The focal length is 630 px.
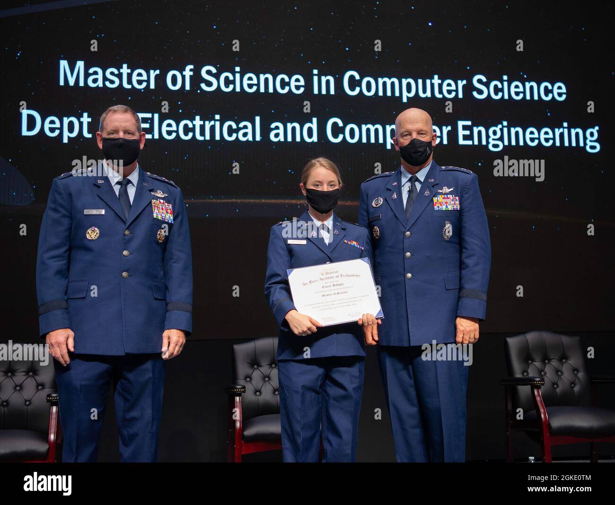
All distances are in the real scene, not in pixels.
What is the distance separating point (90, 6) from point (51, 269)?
2580 mm

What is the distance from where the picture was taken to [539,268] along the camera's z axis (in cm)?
448

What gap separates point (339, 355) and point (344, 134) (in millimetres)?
2214

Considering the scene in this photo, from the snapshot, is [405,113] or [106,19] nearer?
[405,113]

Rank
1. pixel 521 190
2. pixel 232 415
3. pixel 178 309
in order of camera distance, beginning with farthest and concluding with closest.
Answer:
pixel 521 190
pixel 232 415
pixel 178 309

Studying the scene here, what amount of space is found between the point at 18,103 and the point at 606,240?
4.16 m

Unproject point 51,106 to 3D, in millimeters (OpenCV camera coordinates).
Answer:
(-1690, -967, 4164)

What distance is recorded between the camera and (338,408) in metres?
2.58

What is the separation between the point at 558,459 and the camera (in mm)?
4473

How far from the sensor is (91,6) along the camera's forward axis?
4.27 meters

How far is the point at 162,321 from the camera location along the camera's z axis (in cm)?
256

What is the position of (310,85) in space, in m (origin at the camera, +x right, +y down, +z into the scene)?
(0.02, -1.16, 4.39)

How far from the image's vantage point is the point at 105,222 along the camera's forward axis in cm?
251

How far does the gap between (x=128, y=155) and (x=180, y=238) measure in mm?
399

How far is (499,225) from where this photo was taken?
447cm

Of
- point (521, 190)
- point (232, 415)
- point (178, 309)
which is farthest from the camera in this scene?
point (521, 190)

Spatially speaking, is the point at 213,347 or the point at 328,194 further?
the point at 213,347

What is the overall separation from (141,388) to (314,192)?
1084 mm

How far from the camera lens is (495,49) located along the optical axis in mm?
4586

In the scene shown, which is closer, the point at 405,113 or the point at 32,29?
the point at 405,113

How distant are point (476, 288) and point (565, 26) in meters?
3.03

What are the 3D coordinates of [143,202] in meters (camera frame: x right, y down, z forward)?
(-0.67, -0.20, 2.56)

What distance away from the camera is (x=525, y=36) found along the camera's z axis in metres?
4.64
